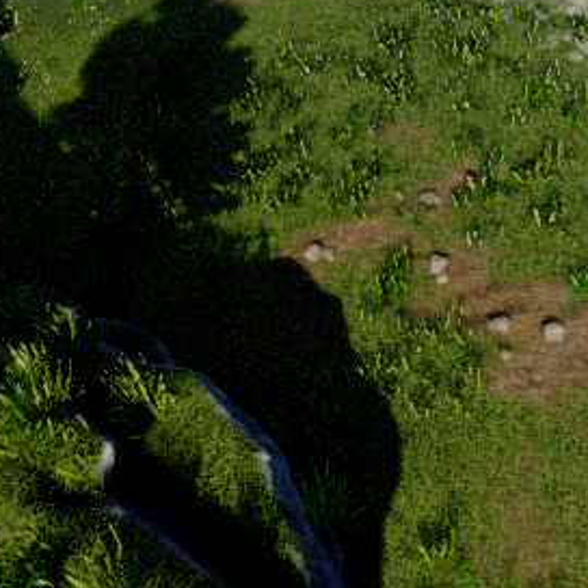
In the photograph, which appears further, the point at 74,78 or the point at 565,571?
the point at 74,78

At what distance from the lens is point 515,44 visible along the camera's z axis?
43.5 feet

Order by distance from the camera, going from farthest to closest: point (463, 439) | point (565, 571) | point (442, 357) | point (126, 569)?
point (442, 357) > point (463, 439) > point (565, 571) > point (126, 569)

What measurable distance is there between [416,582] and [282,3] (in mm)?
12965

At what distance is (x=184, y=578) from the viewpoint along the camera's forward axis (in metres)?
5.68

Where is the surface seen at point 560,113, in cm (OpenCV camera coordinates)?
(426, -305, 1202)

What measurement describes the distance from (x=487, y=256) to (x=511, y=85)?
3.77 meters

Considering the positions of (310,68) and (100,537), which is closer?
(100,537)

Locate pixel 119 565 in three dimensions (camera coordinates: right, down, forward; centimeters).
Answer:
(-139, 208, 549)

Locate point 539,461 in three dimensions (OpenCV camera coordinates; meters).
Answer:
(2.75, 1.88, 9.03)

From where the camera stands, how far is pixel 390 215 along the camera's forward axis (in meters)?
11.7

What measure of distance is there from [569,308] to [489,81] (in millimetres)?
4922

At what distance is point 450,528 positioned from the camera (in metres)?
8.83

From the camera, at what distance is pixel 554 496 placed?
28.8 ft

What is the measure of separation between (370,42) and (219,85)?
3.36 m

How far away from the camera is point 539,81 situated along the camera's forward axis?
1257 cm

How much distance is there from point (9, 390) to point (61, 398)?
0.80 metres

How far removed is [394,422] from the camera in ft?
31.8

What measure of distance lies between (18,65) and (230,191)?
7.51 meters

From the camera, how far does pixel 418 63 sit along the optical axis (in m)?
13.7

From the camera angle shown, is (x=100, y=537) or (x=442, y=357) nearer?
(x=100, y=537)

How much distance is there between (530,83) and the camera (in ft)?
41.3

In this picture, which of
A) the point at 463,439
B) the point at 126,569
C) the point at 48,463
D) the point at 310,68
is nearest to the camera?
the point at 126,569
